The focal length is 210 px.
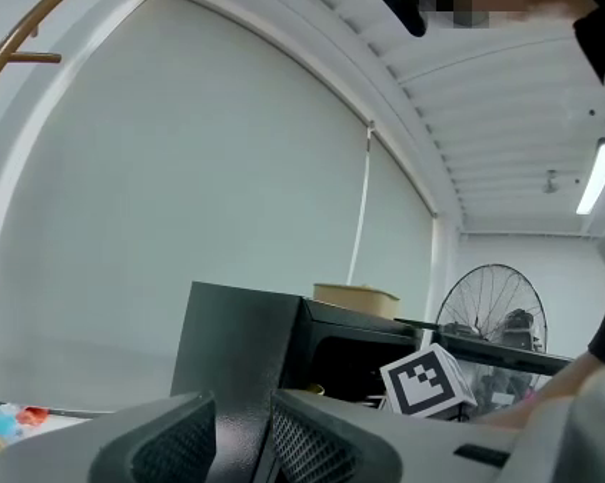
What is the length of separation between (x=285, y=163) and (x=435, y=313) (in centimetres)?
246.4

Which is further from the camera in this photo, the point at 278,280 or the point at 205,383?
the point at 278,280

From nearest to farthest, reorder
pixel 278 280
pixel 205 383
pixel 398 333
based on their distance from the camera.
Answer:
pixel 205 383 < pixel 398 333 < pixel 278 280

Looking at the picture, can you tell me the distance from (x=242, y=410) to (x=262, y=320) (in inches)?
4.04

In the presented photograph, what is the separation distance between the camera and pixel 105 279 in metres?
0.51

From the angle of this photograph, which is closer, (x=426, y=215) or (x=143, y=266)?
(x=143, y=266)

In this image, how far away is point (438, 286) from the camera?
2544 mm

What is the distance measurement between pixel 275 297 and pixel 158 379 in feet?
2.55

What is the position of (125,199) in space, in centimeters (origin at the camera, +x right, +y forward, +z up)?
(-58.2, 58.3, 17.4)

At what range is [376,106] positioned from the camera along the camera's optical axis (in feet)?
5.39

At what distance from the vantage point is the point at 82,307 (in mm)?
438

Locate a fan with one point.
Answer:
[489, 312]

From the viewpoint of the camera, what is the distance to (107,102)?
0.55 m

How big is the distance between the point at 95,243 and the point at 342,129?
157.7cm

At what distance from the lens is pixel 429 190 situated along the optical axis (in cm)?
244.8

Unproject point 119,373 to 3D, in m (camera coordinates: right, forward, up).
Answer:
(-0.630, 0.487, -0.456)

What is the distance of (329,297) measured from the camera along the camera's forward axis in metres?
0.42

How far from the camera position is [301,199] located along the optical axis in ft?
3.82
